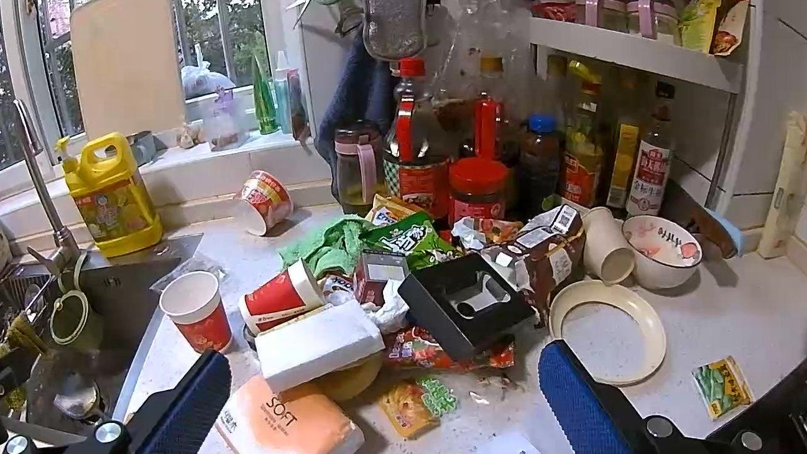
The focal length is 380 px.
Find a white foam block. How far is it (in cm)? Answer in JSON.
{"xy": [319, 341], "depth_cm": 29.5}
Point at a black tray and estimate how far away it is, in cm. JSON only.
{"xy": [465, 304], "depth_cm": 35.2}
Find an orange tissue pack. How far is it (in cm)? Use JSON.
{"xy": [288, 435], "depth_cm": 26.9}
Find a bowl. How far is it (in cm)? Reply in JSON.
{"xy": [664, 248], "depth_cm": 45.2}
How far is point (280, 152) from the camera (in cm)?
63.5
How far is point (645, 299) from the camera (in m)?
0.415
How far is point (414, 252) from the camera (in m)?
0.448
